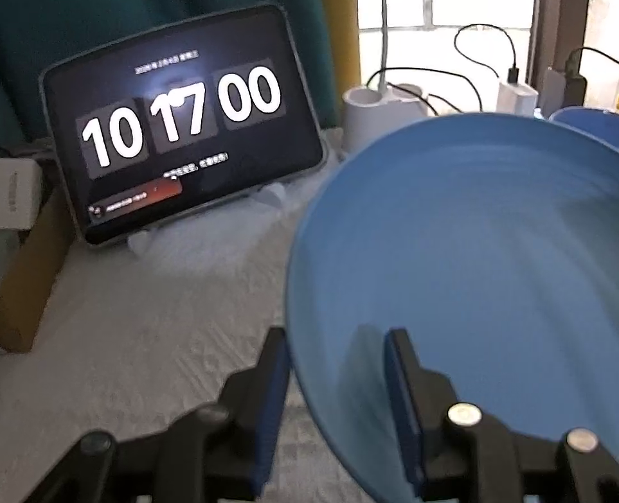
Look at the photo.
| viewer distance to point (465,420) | 7.3cm |
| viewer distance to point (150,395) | 22.7cm |
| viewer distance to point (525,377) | 12.0cm |
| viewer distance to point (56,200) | 30.4cm |
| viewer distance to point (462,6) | 163.6cm |
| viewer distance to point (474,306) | 14.0cm |
